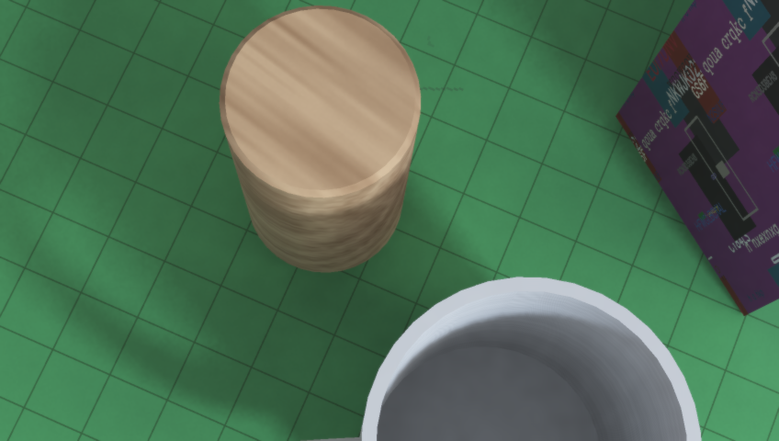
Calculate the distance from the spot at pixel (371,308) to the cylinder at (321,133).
~9.4 cm

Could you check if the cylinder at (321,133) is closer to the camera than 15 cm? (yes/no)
No

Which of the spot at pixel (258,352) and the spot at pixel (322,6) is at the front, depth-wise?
The spot at pixel (322,6)

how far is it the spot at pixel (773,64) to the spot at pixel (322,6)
~9.8 cm

